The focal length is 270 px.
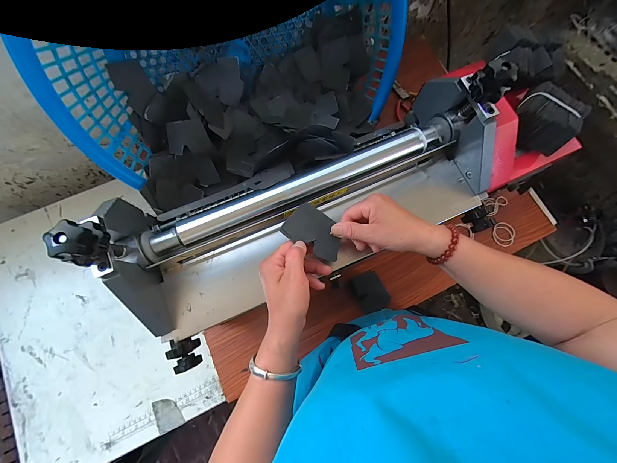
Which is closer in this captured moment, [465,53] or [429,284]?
[429,284]

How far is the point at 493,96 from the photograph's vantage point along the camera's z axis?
34.2 centimetres

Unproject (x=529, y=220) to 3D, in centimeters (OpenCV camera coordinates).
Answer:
(51.8, -2.6, 62.2)

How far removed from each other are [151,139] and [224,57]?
0.199 meters

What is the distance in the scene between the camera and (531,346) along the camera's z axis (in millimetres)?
214

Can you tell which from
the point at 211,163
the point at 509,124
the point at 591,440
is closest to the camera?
the point at 591,440

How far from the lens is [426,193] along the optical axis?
427 mm

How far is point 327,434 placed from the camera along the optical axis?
0.182 metres

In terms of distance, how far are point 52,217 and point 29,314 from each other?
0.206m

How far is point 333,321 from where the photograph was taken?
53.6 centimetres

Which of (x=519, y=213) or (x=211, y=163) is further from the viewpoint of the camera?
(x=519, y=213)

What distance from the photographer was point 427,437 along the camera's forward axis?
0.154m

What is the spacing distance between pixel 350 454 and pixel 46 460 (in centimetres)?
65.5

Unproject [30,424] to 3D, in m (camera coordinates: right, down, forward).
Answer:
(-0.518, 0.360, 0.495)

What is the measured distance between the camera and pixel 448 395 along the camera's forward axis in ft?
0.577

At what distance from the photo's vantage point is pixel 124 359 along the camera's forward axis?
0.525 metres

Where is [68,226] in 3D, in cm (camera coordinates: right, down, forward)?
(-23.3, -0.5, 25.8)

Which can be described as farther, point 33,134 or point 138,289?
point 33,134

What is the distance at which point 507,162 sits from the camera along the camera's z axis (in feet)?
1.424

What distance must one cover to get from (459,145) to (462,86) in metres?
0.086

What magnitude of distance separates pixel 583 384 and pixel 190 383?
57.7 centimetres

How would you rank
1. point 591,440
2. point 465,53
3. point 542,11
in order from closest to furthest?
point 591,440
point 542,11
point 465,53

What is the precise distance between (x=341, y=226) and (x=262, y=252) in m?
0.128
